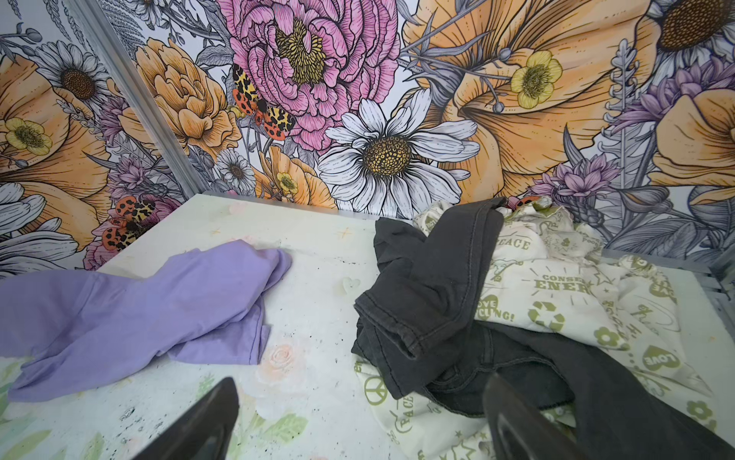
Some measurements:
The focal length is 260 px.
Of the cream printed cloth @ (557, 286) and the black garment @ (430, 294), the one closer to the gripper's fingertips is the black garment.
